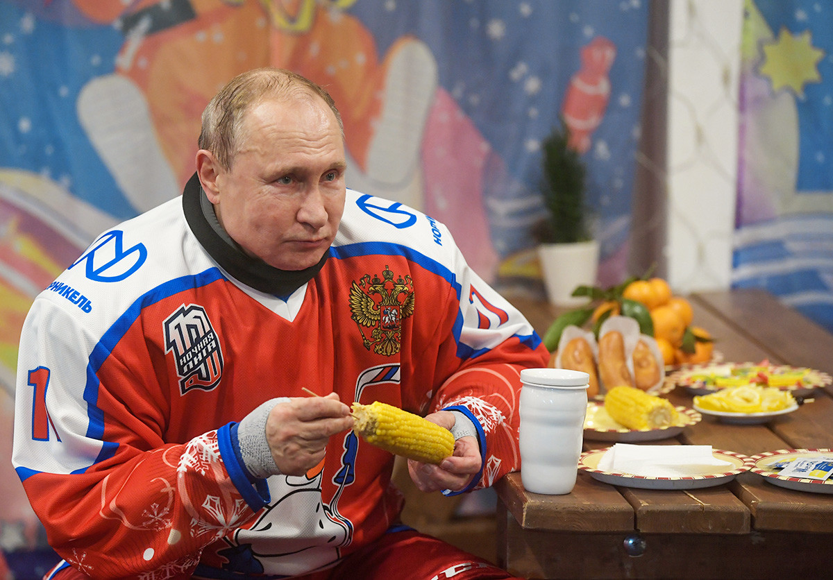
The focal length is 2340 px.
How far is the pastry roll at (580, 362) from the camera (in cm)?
326.4
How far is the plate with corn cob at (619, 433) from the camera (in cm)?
300.1
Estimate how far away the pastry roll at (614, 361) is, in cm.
323.5
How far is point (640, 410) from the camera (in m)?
3.003
